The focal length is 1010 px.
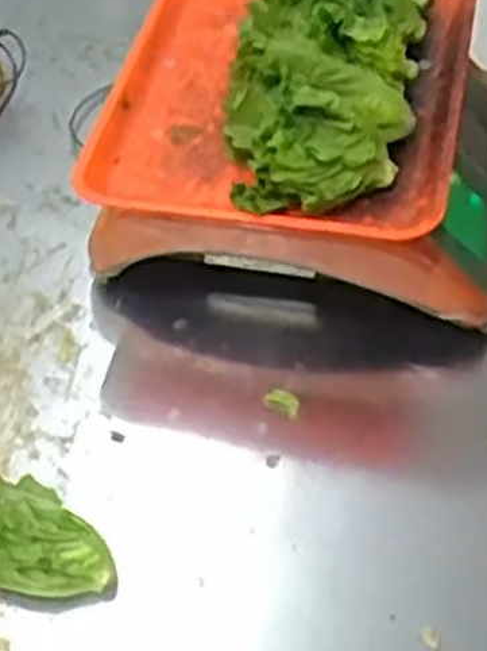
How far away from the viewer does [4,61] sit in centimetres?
91.7

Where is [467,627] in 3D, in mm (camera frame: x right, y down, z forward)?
(126, 170, 567)

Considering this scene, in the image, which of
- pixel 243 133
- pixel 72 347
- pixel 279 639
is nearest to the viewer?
pixel 279 639

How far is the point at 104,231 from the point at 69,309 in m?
0.07

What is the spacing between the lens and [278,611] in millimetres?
572

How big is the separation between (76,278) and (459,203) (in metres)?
0.28

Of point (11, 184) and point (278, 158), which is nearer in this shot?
point (278, 158)

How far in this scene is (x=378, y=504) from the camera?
2.080ft

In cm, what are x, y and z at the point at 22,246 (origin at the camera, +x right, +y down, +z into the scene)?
(-17.3, -6.1, 78.1)

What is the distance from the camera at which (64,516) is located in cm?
59.2

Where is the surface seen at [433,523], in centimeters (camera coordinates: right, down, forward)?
(11.8, 12.3, 62.7)

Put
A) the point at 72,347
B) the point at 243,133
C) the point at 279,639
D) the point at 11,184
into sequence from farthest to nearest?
the point at 11,184 → the point at 72,347 → the point at 243,133 → the point at 279,639

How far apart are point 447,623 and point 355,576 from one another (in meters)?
0.06

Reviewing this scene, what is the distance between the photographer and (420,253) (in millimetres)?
639

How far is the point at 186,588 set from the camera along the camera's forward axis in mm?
583

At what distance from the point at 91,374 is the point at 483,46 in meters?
0.45

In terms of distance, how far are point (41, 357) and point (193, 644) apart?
24.0 centimetres

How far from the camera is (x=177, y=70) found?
0.72m

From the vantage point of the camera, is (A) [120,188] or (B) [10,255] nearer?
(A) [120,188]

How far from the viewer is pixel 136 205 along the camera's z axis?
2.053 feet

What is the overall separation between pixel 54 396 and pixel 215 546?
0.16m

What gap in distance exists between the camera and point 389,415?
76.0 cm

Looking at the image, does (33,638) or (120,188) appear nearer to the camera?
(33,638)
